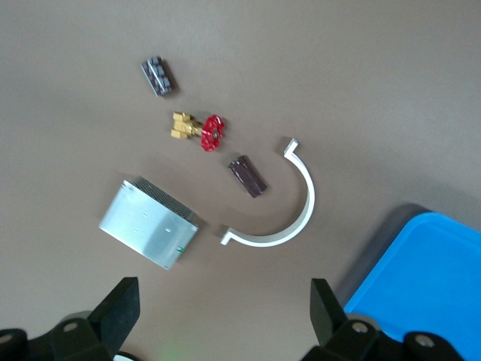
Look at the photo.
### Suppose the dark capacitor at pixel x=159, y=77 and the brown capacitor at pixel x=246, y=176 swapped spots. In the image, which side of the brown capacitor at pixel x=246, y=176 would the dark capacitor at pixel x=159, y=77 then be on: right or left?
right

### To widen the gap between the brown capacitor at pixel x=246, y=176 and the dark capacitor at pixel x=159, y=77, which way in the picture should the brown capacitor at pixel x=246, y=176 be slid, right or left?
right

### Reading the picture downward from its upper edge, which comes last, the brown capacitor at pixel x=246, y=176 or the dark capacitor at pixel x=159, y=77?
the brown capacitor

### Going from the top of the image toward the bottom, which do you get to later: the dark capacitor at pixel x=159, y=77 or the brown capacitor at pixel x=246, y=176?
the brown capacitor

